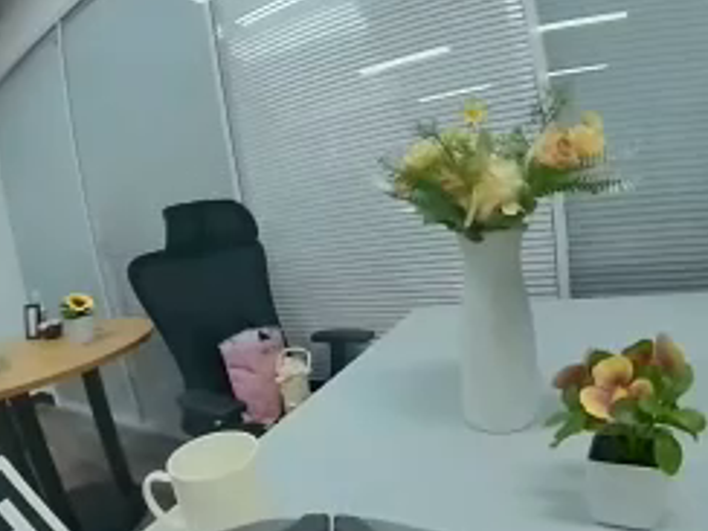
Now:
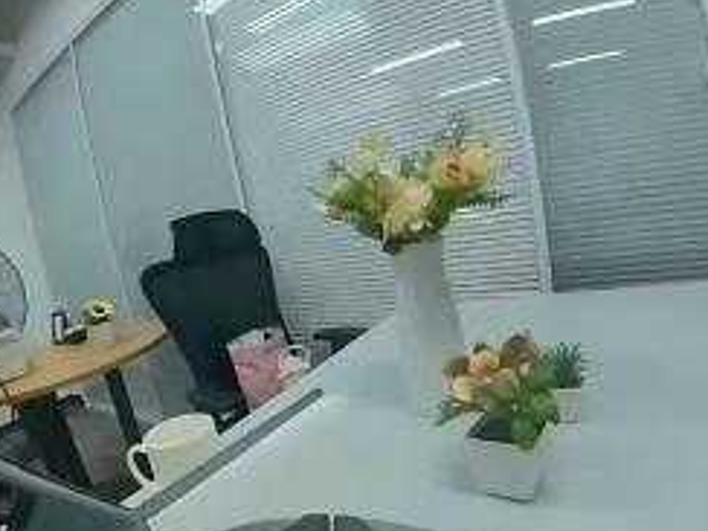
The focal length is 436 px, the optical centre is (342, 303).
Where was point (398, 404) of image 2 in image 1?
[454, 416]
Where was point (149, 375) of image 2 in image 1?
[126, 375]
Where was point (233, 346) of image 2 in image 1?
[226, 346]
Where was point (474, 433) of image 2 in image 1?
[593, 454]
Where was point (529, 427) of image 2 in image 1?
[671, 448]
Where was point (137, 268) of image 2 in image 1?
[121, 259]
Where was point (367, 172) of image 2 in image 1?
[453, 143]
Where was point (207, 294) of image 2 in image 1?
[199, 289]
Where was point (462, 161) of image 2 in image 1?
[572, 136]
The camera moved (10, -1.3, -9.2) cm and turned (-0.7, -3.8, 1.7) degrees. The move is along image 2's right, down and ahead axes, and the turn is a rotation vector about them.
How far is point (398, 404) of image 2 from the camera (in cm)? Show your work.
Match in image 1: (454, 416)
Lens distortion: small
Corrected for the turn = (454, 416) rotated by (0.7, 3.8, -1.7) degrees = (488, 409)
Shift in x = 488 - 398 = 90 px
Pixels from centre = 488 - 342 = 146 px
Depth = (focal length · move right - pixels from centre · move ahead) / shift = (436 · 10 - 146 · (-9.2)) / 90 = (4360 - (-1343.2)) / 90 = 5703.2 / 90 = 63.4 cm
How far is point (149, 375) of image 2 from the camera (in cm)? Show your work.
Match in image 1: (126, 375)
Lens distortion: too large to triangulate
Estimated depth ≈ 243.5 cm
